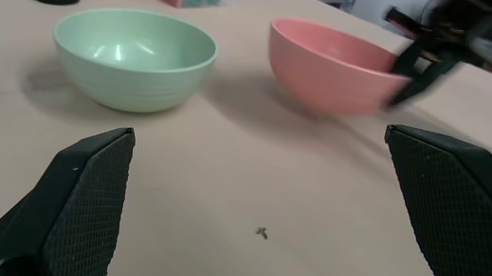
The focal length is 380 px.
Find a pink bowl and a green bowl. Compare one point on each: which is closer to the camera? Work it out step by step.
Pink bowl: pixel (333, 71), depth ≈ 28.9 cm
Green bowl: pixel (135, 60), depth ≈ 35.7 cm
Compare the depths: 28.9 < 35.7
Answer: pink bowl
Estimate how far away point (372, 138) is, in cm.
34.8
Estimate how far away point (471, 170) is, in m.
0.07
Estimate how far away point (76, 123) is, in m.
0.29
